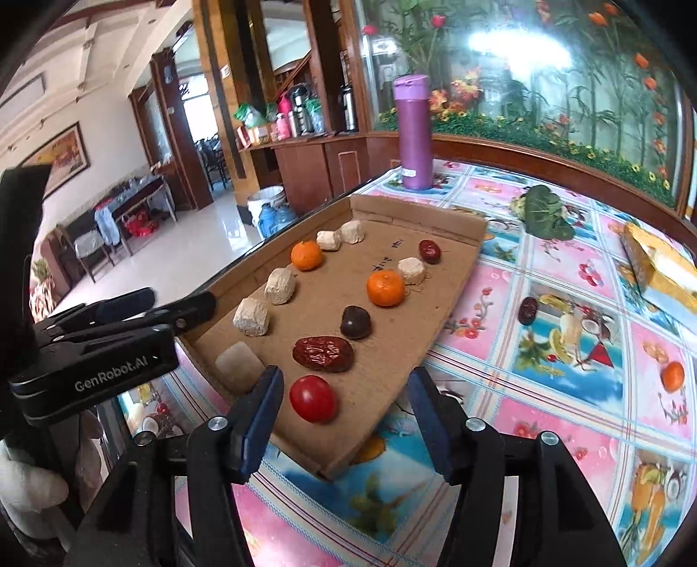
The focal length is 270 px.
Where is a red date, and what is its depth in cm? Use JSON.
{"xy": [318, 353], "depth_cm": 18.6}
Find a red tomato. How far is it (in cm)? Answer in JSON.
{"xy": [313, 398], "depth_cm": 15.3}
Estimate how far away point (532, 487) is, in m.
0.05
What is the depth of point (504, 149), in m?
0.90
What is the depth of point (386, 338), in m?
0.21
